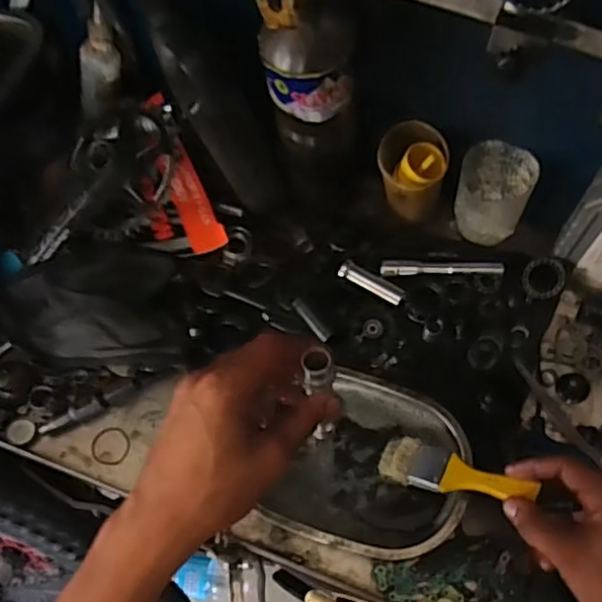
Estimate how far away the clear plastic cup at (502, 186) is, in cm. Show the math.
Opposite edges: (511, 143), (473, 242)
Actual size parallel to the image plane ≈ 10.8 cm
Apparent size = sqrt((511 - 473)^2 + (242 - 143)^2) = 106 px
Focal length ≈ 630 px
Depth = focal length * actual size / apparent size = 630 * 10.8 / 106 = 64.2 cm
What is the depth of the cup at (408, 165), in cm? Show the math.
Opposite edges: (412, 120), (412, 222)
Actual size parallel to the image plane ≈ 10.3 cm
Apparent size = 222 - 120 = 102 px
Depth = focal length * actual size / apparent size = 630 * 10.3 / 102 = 63.6 cm
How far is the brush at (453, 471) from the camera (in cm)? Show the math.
Opposite edges: (383, 449), (536, 500)
Actual size parallel to the image plane ≈ 13.6 cm
Apparent size = sqrt((536 - 383)^2 + (500 - 449)^2) = 161 px
Depth = focal length * actual size / apparent size = 630 * 13.6 / 161 = 53.2 cm
